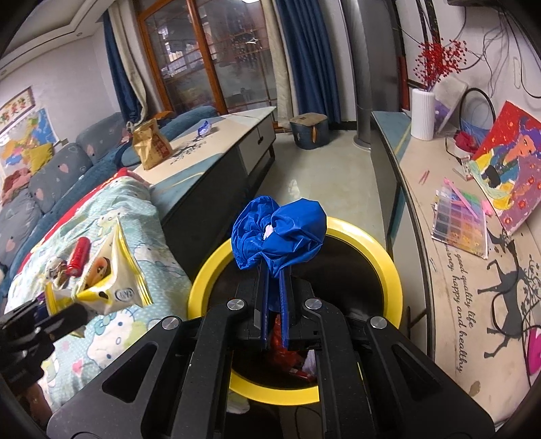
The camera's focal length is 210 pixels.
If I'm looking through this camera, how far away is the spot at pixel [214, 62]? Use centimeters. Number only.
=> 189.3
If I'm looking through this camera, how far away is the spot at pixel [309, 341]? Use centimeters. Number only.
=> 6.5
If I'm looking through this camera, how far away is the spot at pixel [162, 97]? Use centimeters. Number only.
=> 220.8
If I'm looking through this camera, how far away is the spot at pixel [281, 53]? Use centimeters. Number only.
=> 140.8
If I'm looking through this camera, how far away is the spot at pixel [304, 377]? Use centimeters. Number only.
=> 28.2
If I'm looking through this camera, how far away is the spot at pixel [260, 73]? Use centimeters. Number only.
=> 189.5
